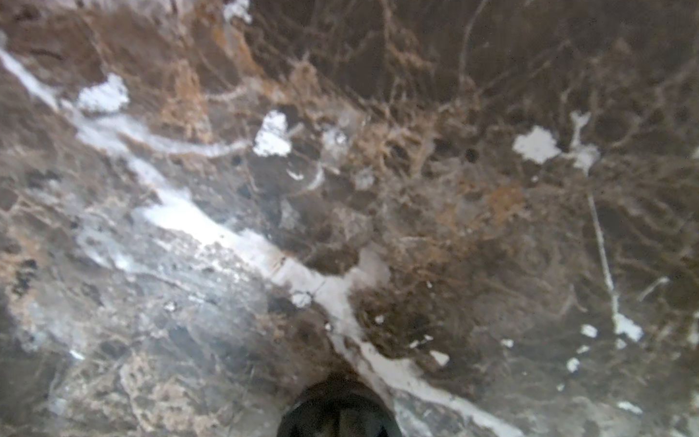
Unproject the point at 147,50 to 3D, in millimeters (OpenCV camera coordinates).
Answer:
(-46, -35, 74)

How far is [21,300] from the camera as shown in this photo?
0.275ft

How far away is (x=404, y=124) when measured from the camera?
0.260 feet

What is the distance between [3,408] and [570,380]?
0.169m

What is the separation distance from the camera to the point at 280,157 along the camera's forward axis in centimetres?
8.0

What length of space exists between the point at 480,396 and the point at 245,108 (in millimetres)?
98

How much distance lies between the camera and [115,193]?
3.13 inches

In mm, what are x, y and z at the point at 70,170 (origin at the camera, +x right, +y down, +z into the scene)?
(-68, -11, 78)

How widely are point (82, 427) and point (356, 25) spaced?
5.12 inches

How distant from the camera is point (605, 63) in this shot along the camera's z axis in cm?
7.9

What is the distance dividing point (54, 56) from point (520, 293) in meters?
0.125

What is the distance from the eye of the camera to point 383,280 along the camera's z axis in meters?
0.086

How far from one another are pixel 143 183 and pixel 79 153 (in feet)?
0.052

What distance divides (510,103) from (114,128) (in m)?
0.093

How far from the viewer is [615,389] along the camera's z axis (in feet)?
0.312

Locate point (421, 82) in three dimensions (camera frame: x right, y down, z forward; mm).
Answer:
(16, -29, 78)

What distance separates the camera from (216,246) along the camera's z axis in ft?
0.272

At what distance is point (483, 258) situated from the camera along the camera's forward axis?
0.086 metres
